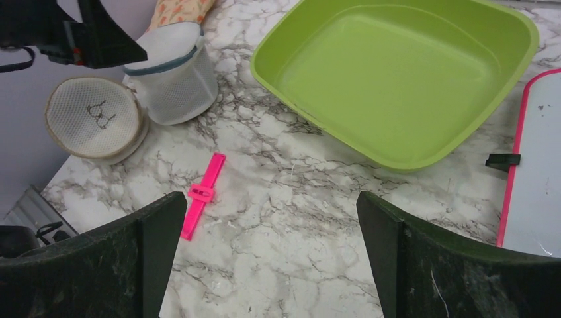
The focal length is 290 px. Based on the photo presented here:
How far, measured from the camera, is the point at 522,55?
0.350 meters

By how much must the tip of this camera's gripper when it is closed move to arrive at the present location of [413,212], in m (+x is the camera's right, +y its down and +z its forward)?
(0.183, 0.051, 0.234)

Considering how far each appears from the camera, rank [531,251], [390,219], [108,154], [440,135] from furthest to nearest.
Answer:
[108,154] > [440,135] > [531,251] > [390,219]

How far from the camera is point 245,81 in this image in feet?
1.929

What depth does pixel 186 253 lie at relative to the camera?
471mm

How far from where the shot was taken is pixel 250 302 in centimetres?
40.5

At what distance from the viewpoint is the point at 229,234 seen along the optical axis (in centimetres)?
45.9

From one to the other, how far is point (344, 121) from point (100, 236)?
0.423 metres

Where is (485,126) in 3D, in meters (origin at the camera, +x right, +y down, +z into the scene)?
(0.284, -0.049, 0.398)

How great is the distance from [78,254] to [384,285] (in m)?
0.104

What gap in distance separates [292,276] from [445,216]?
0.720 ft

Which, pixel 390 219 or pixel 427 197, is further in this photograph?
pixel 427 197

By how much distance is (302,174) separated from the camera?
0.460 m

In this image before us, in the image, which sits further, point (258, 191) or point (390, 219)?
point (258, 191)

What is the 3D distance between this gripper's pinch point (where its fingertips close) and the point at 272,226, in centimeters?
30.3

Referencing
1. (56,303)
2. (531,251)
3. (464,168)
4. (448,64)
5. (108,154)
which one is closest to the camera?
(56,303)

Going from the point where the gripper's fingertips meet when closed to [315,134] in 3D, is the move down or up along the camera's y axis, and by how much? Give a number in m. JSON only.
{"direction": "up", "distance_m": 0.062}

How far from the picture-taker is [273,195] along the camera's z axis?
46.2 cm

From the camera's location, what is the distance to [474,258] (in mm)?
62

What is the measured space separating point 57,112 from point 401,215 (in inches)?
24.76

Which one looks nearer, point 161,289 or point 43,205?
point 161,289

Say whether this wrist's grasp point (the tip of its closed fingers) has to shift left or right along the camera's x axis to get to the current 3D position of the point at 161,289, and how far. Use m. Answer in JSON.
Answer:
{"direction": "left", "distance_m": 0.044}

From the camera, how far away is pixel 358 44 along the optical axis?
1.723 ft

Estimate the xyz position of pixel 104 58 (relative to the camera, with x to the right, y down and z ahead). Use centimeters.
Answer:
(-22.0, -12.7, 35.2)

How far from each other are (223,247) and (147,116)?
14.02 inches

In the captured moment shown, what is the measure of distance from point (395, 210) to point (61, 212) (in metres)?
0.729

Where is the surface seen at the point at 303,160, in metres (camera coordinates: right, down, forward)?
(0.034, -0.001, 0.469)
